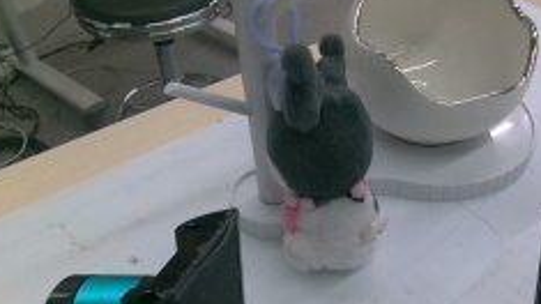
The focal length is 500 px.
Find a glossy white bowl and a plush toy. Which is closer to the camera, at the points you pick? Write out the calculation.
Glossy white bowl: pixel (438, 35), depth ~ 38.8 cm
Plush toy: pixel (321, 130), depth ~ 24.4 cm
Compare the depths: 24.4 < 38.8
Answer: plush toy
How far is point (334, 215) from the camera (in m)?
0.270
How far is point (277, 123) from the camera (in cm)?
25.0
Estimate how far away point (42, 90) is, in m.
1.585
